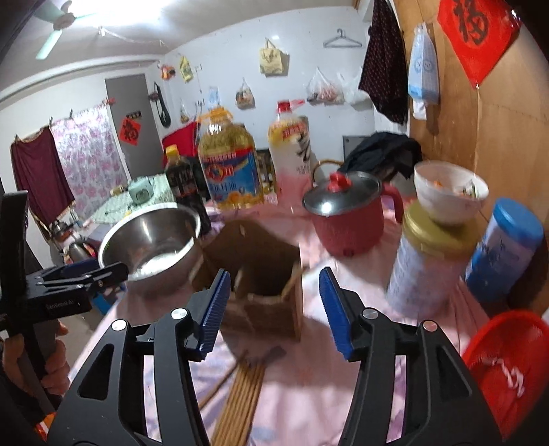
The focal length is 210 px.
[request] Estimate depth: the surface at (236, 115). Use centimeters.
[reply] 243.4 cm
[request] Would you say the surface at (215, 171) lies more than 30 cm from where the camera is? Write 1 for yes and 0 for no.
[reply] 1
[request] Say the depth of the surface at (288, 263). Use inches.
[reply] 10.9 in
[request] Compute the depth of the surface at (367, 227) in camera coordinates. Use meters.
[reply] 0.378 m
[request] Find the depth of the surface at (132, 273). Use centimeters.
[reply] 45.5 cm
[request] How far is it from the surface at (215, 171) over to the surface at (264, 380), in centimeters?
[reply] 50.4 cm
